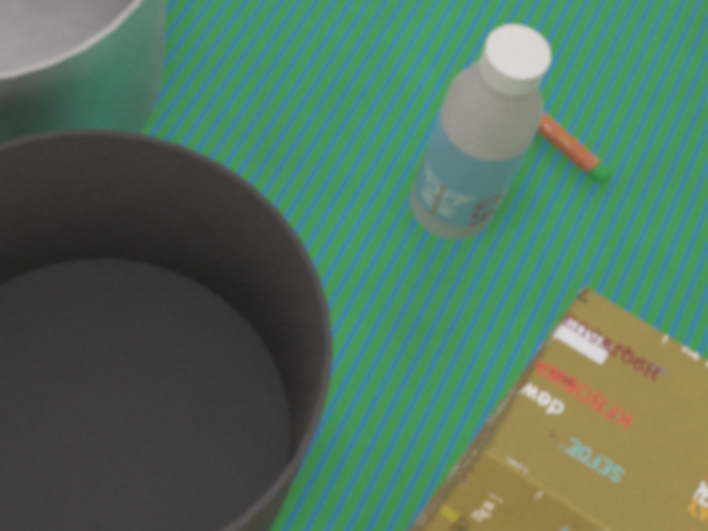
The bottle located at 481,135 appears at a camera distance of 58.2 centimetres.
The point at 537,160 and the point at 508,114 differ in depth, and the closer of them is the point at 508,114.
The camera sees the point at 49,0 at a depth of 69.5 centimetres.
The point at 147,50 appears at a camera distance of 61.1 centimetres.
